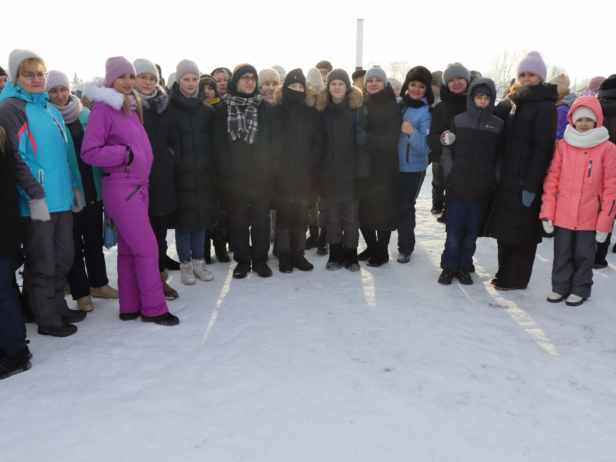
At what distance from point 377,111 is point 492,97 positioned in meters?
1.12

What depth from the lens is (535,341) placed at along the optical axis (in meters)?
3.38

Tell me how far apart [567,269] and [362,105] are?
8.23 ft

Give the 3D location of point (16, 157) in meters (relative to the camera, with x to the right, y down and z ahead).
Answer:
(-1.95, -0.49, 2.98)

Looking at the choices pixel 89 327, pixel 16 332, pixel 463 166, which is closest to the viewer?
pixel 16 332

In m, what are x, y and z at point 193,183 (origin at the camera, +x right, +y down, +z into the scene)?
(-1.11, -0.46, 4.35)

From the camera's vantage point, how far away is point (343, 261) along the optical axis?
5097 mm

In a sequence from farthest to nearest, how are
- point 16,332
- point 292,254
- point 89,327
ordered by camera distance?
point 292,254 > point 89,327 > point 16,332

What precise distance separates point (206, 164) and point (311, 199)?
1.16 metres

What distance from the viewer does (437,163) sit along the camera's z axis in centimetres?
706

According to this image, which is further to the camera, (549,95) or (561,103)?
(561,103)

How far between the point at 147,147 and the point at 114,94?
48cm

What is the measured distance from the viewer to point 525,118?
4043mm

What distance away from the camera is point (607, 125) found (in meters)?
4.63

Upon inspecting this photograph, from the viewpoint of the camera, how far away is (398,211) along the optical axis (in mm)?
5091

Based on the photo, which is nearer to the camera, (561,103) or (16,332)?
(16,332)

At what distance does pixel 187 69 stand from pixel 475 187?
9.53 feet

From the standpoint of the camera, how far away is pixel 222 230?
17.4ft

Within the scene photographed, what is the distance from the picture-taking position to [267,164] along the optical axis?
14.9 feet

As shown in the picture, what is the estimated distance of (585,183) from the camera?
390 cm

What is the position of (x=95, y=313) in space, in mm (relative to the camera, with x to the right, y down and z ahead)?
(-1844, 718, 3882)

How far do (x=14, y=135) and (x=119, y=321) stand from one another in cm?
162
